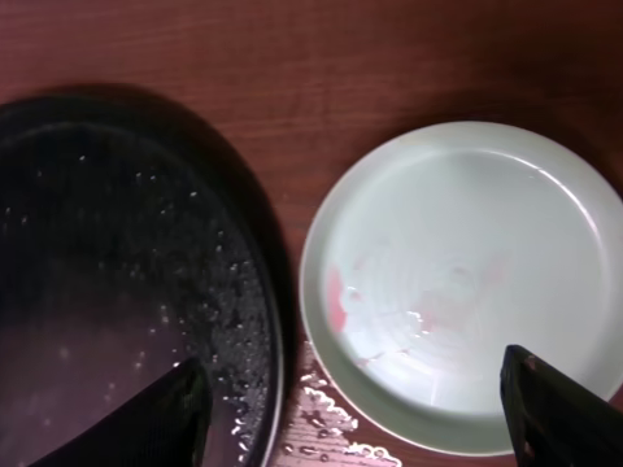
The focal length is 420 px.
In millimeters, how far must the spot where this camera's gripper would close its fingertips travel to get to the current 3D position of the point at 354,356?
175

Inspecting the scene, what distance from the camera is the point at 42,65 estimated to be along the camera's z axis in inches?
13.62

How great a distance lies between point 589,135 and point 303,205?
0.181m

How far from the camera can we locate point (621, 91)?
0.229 m

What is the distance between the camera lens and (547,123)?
241 millimetres

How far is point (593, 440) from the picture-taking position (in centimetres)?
5.7

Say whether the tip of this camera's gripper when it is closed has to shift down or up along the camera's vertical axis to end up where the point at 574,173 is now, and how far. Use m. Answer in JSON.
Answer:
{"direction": "up", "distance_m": 0.067}

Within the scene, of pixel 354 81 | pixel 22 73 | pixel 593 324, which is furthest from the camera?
pixel 22 73

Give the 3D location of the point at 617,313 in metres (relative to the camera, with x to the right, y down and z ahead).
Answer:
(0.167, 0.044, 0.216)

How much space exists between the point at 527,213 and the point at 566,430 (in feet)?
0.624

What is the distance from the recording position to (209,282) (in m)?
0.298

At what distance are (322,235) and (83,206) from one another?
195mm

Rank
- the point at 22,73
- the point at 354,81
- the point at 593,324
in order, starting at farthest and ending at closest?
the point at 22,73 → the point at 354,81 → the point at 593,324

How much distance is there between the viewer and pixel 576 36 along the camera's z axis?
0.236 meters

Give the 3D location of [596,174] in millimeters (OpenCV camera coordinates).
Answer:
(147, -31, 205)

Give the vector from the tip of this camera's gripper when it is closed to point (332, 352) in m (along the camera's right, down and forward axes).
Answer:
(0.006, 0.039, 0.165)

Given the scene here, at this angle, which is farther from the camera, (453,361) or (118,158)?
(118,158)

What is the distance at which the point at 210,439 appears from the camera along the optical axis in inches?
11.68

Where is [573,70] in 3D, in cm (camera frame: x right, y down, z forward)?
(15.5, -9.7, 23.7)

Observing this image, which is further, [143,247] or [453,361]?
[143,247]

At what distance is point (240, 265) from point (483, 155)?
16.9cm

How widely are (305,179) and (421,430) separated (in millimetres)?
173

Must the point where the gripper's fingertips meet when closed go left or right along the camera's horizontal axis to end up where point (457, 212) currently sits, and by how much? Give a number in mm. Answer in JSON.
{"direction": "right", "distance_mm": 79}

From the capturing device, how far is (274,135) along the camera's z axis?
0.953ft

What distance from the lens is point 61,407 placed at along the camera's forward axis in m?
0.334

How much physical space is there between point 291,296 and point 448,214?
0.116m
